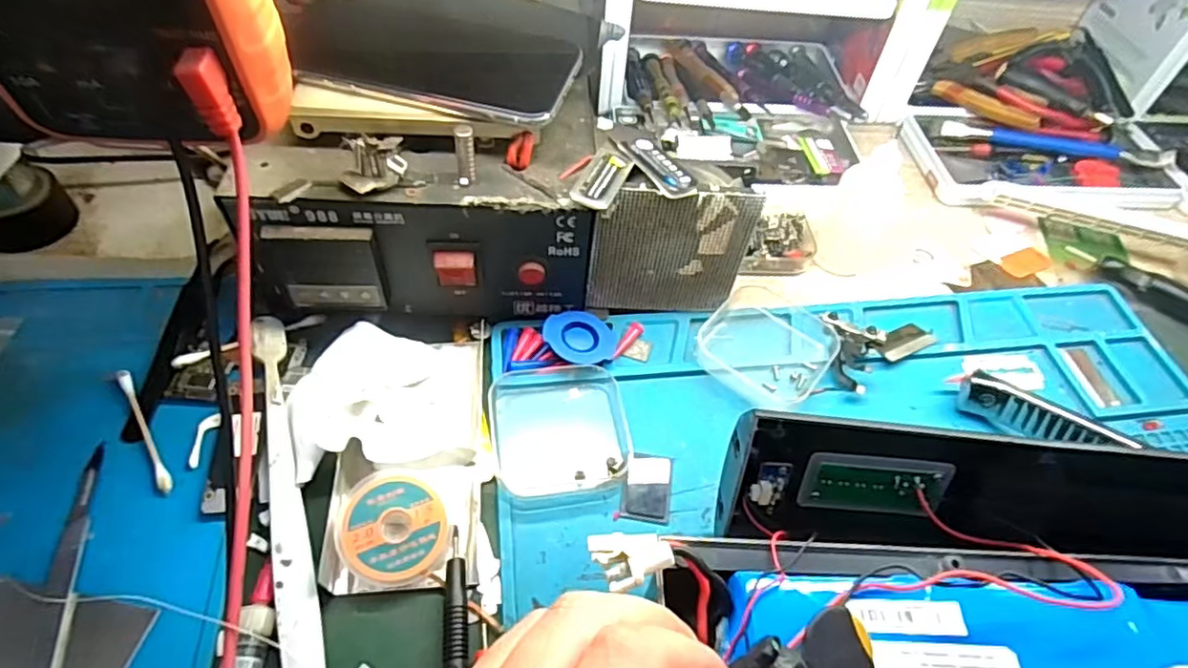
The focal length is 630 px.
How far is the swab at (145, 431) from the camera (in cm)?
28.1
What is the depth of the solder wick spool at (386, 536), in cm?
25.9
